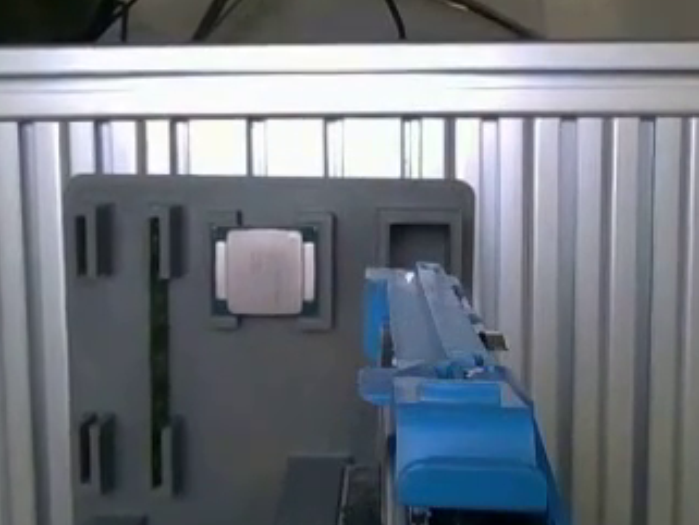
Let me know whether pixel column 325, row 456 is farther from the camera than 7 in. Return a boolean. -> True
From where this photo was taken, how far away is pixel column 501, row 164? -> 17.1 in
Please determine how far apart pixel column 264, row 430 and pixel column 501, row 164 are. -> 7.3 in
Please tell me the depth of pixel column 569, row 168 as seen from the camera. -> 17.0 in
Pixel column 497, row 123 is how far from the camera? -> 17.0 in
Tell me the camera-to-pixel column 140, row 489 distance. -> 17.9 in
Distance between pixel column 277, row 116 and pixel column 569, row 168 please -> 6.0 in
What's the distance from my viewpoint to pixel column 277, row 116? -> 17.2 in
